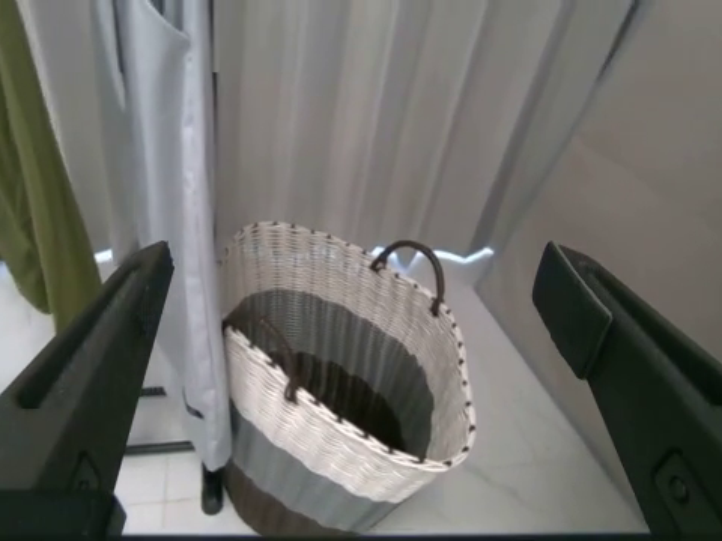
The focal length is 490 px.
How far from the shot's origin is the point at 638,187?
1170 mm

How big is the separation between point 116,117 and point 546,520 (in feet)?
3.66

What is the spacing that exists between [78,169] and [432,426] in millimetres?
1069

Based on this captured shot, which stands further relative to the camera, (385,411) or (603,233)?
(603,233)

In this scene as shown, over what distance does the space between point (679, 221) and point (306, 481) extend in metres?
0.94

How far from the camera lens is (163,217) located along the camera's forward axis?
1.642ft

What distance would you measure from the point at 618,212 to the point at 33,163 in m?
1.22

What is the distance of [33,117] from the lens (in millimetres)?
415

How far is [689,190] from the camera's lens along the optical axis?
3.501ft

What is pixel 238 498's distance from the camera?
33.52 inches

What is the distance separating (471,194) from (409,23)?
592 mm

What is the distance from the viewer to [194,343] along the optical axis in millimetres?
568

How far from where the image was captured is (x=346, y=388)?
1.01 metres

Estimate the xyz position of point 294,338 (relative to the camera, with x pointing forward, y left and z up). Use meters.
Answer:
(1.019, 0.142, -0.144)

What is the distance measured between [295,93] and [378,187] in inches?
15.31

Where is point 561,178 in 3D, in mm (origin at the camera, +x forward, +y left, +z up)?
(1381, -549, 254)

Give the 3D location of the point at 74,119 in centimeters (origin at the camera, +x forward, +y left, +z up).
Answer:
(110.7, 69.0, 36.5)

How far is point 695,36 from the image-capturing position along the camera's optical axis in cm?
107.0

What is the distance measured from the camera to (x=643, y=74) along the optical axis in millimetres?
1175

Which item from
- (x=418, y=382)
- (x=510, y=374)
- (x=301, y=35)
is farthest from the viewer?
(x=510, y=374)

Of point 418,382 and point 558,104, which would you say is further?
point 558,104

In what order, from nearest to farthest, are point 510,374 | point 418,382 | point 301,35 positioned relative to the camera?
point 418,382 → point 301,35 → point 510,374
